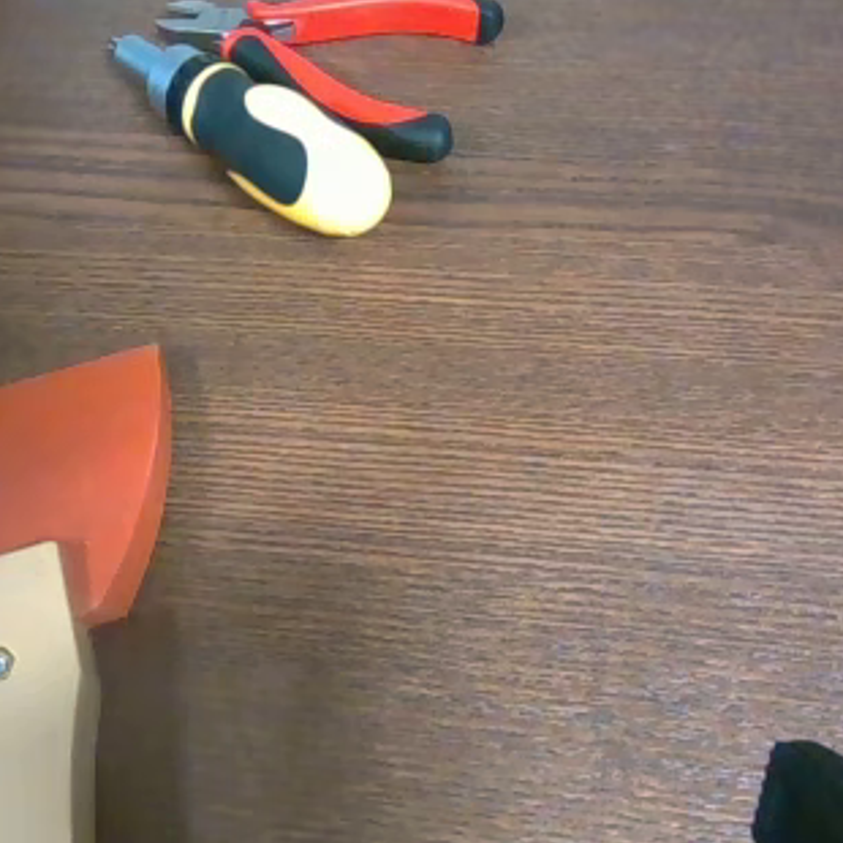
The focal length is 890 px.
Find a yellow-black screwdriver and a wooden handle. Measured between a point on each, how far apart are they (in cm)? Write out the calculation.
Yellow-black screwdriver: pixel (300, 161), depth ≈ 22.8 cm
Wooden handle: pixel (9, 724), depth ≈ 17.4 cm
Offset in the image plane ≈ 14.1 cm
Depth offset = 22.8 - 17.4 = 5.4 cm
Straight-line distance = sqrt(offset in the image plane^2 + depth offset^2) = sqrt(14.1^2 + 5.4^2) = 15.1 cm
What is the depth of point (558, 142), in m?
0.266
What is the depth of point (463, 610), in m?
0.199
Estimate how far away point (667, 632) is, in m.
0.195
